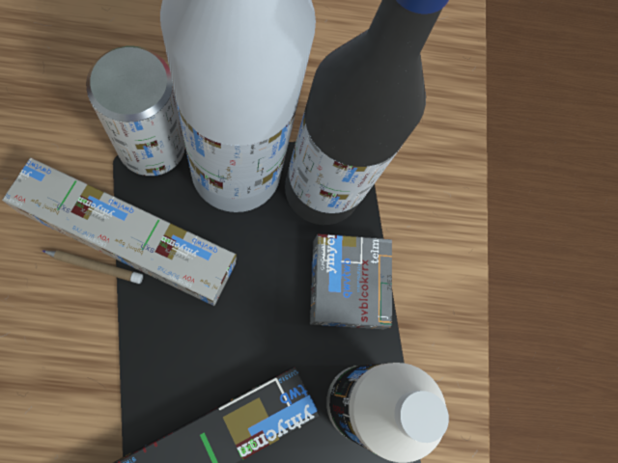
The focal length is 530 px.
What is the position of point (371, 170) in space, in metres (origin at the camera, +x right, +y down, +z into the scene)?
(0.045, -0.044, 0.386)

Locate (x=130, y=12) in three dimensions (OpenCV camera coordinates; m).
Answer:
(-0.190, -0.234, 0.554)

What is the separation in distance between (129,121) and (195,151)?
0.054 metres

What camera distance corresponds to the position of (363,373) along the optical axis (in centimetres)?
39.3

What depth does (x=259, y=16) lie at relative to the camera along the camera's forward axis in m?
0.262

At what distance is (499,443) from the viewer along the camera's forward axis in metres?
1.212

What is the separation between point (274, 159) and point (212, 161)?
50 mm

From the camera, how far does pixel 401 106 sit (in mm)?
321

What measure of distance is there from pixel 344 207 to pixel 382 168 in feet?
0.262

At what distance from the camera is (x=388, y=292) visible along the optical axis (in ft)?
1.573

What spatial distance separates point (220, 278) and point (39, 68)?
29.5 cm

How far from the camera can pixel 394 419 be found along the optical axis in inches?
13.49

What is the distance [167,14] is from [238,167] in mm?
138

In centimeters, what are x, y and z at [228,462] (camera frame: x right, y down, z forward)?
(-6.4, 18.4, 41.9)

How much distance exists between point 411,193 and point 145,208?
10.40 inches

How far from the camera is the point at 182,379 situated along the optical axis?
18.22 inches

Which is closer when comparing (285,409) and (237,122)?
(237,122)

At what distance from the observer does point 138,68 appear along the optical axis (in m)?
0.402

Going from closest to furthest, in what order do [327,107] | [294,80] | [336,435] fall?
[294,80] < [327,107] < [336,435]

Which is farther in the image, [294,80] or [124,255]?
[124,255]

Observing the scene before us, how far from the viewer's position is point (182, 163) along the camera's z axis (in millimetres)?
515

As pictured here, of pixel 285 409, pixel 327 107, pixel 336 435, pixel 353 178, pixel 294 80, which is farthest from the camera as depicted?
pixel 336 435
